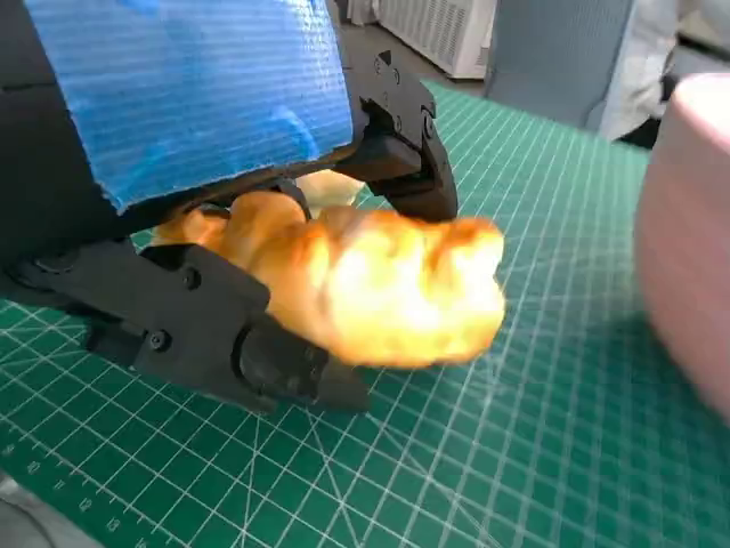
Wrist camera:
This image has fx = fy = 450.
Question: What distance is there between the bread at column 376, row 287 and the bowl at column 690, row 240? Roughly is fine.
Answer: Roughly 10 centimeters.

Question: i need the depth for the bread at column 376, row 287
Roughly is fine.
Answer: 12 centimeters.

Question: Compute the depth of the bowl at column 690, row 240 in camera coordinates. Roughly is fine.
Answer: 14 centimeters from the camera.

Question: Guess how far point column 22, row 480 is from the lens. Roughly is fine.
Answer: 12 centimeters, roughly.

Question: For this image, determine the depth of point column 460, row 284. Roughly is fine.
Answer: That's 13 centimeters.

